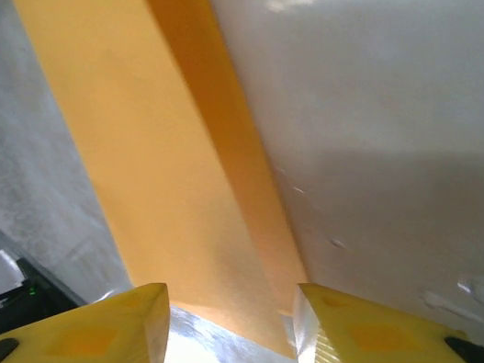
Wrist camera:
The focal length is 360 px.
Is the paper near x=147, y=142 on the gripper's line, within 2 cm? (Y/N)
N.
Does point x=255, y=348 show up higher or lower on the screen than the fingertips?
Lower.
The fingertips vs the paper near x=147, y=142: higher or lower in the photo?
Lower.
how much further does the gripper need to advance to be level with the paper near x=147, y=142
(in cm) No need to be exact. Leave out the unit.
4
